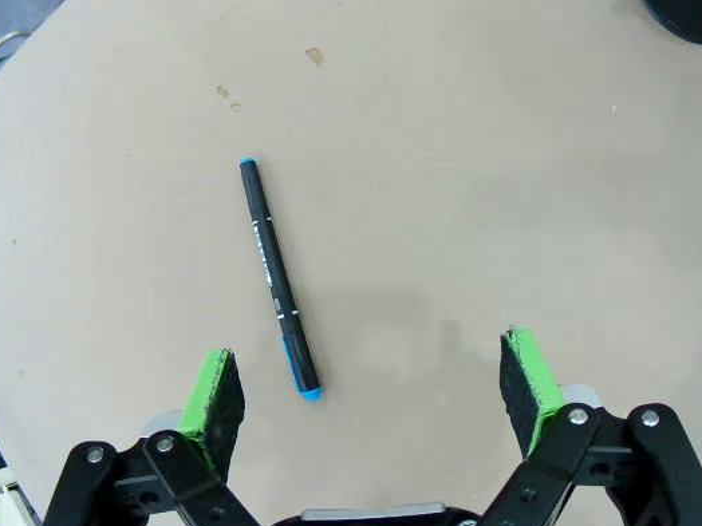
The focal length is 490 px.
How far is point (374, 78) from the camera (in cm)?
25.6
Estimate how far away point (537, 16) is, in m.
0.24
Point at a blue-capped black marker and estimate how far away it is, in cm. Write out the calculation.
Position in the image: (299, 354)
Opposite edges: (242, 160), (312, 399)
Apparent span = sqrt((312 - 242)^2 + (399 - 160)^2) = 249 px
Physical span ≈ 13.0 cm
Distance from the camera = focal length * physical span / apparent span = 490 * 13.0 / 249 = 25.6 cm
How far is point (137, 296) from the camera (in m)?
0.27
